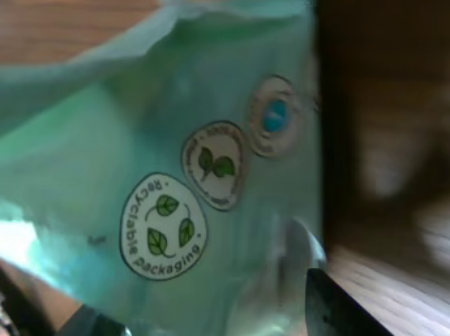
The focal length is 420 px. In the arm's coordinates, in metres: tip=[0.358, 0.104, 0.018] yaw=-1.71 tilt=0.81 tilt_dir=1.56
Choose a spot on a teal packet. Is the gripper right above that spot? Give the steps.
Teal packet: at (120, 163)
Going straight down, the gripper lands at: (292, 244)
Offset right in the picture ≈ -0.003 m
Offset up in the picture ≈ 0.043 m
Picture right, in the arm's axes = (cos(yaw), sin(yaw)) = (cos(-1.71), sin(-1.71)) = (-0.139, -0.990)
Picture up, in the arm's axes = (-sin(yaw), cos(yaw)) = (0.990, -0.139)
Move = offset right × picture right + offset up × picture up = -0.003 × (-0.139, -0.990) + 0.043 × (0.990, -0.139) = (0.043, -0.003) m
Target = tip + move = (0.358, 0.104) + (0.043, -0.003) = (0.401, 0.101) m
Length of the move = √(0.043² + (-0.003)²) = 0.043 m
Lined up (within 0.02 m)? 0.043 ≥ 0.02, so no
